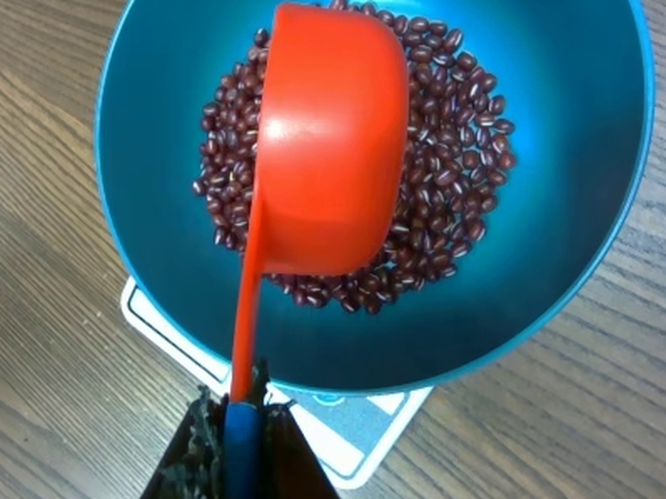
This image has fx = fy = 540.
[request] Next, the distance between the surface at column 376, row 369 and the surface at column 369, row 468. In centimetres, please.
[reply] 9.7
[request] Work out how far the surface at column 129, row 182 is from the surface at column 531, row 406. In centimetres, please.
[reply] 19.2
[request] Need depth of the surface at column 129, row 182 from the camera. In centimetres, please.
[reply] 19.1
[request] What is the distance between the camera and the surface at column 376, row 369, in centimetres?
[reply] 17.0
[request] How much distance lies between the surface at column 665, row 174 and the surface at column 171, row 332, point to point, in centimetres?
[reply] 22.9
